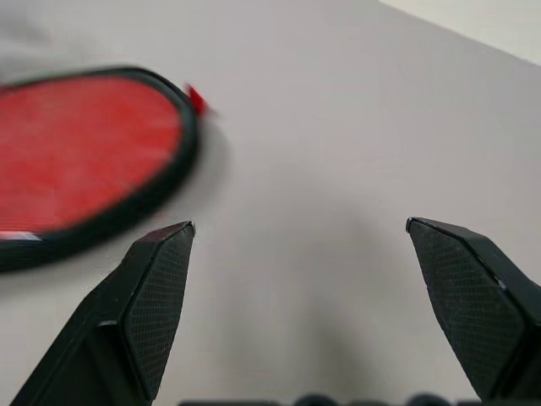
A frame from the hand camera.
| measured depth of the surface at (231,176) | 0.228 m |
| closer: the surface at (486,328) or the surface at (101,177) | the surface at (486,328) |
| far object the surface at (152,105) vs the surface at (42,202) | the surface at (152,105) |
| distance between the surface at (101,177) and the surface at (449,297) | 0.200 m |
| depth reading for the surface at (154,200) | 0.207 m |
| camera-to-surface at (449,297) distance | 0.081 m |
